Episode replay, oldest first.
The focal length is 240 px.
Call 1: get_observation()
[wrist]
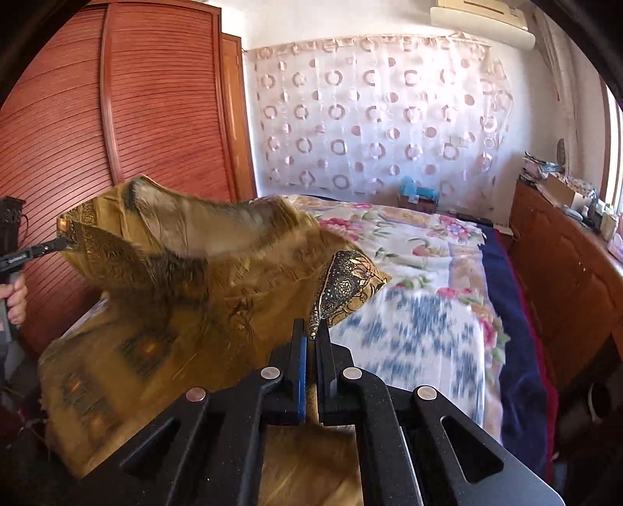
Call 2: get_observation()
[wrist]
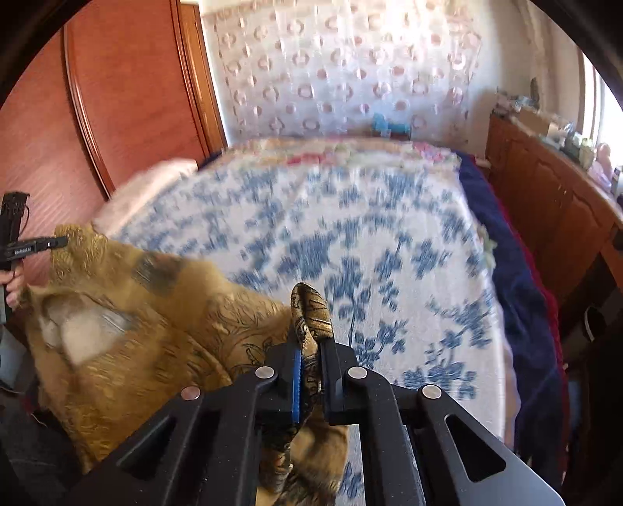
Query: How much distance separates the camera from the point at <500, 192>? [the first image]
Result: about 1.42 m
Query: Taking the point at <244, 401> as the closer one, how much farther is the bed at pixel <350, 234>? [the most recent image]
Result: about 0.17 m
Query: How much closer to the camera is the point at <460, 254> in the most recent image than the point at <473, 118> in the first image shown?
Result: 1.02 m
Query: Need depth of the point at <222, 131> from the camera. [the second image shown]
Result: about 1.99 m
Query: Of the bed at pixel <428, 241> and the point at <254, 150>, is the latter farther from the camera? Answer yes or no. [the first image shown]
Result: yes
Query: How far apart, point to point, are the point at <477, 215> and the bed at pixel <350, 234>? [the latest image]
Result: about 0.67 m
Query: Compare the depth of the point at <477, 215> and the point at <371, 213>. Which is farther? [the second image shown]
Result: the point at <477, 215>
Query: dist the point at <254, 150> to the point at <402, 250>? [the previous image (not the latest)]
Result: about 1.83 m
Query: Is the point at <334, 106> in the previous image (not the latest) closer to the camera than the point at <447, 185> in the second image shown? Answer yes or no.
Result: no
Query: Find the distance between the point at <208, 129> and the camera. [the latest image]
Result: about 1.18 m
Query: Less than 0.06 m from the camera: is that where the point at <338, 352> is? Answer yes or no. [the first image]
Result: no
